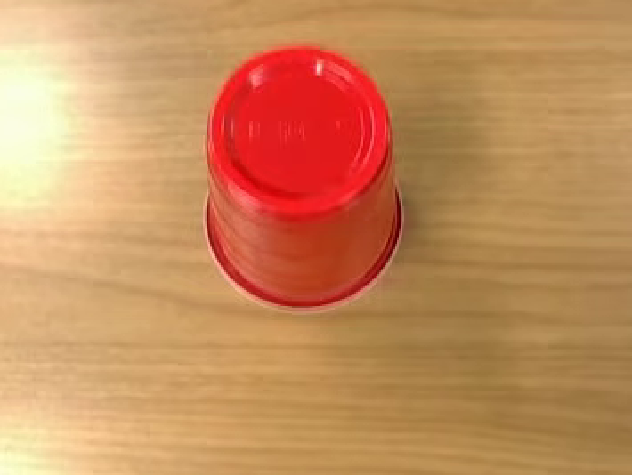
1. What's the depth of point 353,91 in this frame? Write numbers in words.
twenty-four centimetres
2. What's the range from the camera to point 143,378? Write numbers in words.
thirty-three centimetres
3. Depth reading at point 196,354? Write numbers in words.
thirty-three centimetres
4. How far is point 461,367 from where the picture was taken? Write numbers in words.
thirty-three centimetres
